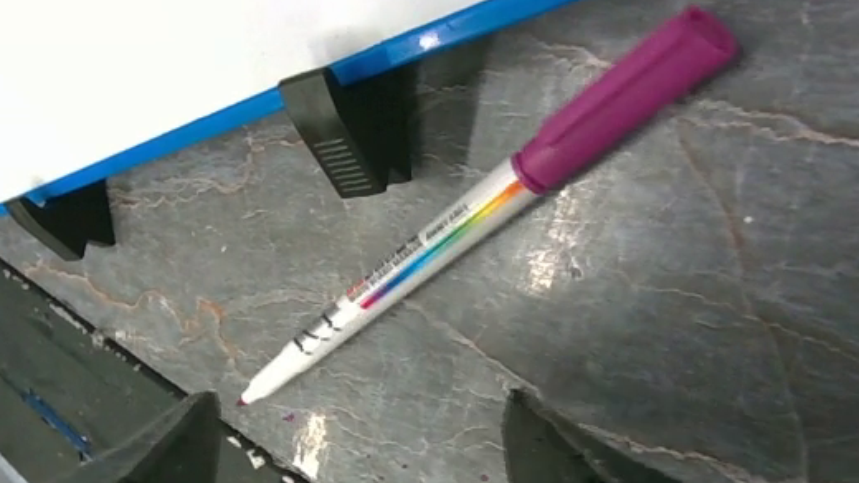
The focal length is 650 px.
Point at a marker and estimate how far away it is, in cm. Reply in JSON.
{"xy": [691, 47], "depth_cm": 11.6}
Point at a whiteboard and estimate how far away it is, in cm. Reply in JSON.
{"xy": [40, 63], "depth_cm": 18.2}
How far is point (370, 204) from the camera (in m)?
0.176
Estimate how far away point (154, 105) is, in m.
0.178
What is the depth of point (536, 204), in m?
0.147
